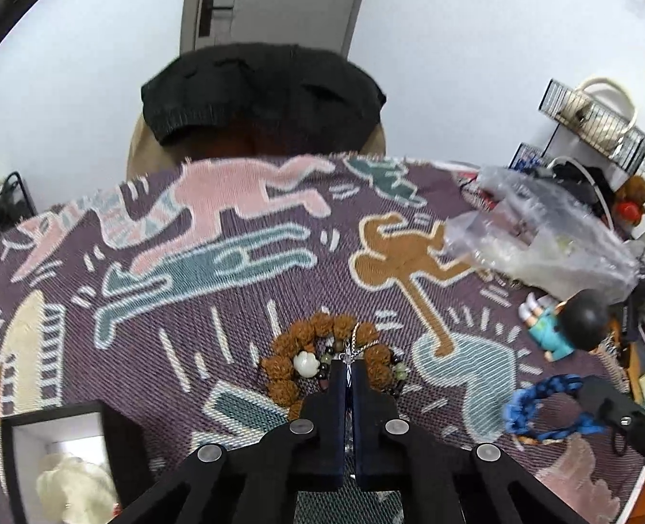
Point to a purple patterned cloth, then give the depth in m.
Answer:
(199, 293), 0.240 m

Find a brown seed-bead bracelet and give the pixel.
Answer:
(291, 365)

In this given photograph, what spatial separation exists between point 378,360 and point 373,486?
0.139 m

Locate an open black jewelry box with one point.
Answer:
(62, 467)

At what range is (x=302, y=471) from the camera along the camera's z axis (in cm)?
6.3

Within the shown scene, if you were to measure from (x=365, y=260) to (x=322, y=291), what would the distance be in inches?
2.44

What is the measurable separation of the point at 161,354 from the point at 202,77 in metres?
0.469

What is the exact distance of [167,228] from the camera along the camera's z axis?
11.50 inches

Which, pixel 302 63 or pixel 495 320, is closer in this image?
pixel 495 320

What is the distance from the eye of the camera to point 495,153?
0.766 metres

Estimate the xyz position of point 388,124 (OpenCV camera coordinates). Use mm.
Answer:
(287, -630, 1216)

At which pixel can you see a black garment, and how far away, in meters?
[262,90], 0.473 meters

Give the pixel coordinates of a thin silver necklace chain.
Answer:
[350,347]

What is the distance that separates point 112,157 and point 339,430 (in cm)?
171.2

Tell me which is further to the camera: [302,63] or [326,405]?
[302,63]

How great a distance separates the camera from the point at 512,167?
57.9cm

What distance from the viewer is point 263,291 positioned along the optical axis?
0.824 ft

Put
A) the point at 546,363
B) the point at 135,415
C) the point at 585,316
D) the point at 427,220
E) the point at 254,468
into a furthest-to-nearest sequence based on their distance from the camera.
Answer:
the point at 427,220
the point at 546,363
the point at 585,316
the point at 135,415
the point at 254,468

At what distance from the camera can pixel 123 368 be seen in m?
0.180

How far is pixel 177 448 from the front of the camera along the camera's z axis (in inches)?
5.90

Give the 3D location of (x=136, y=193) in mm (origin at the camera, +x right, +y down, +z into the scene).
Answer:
(-229, -89, 305)

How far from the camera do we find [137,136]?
1.404ft
